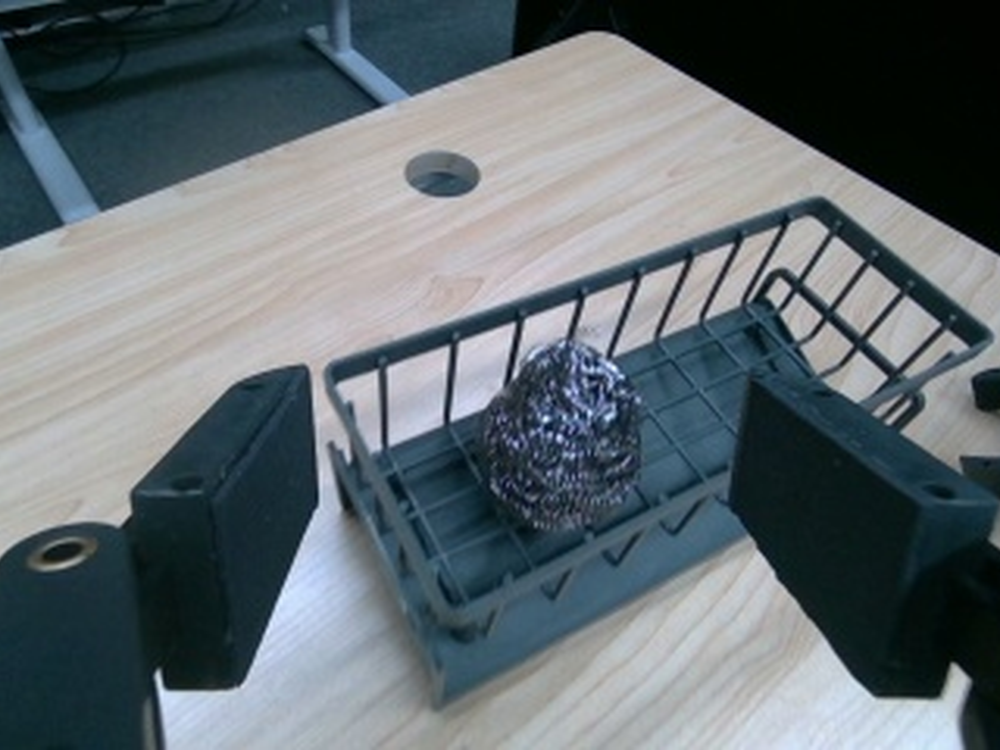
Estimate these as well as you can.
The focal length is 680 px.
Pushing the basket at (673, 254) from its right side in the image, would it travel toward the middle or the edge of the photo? the middle
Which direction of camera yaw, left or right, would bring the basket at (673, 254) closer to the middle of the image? right
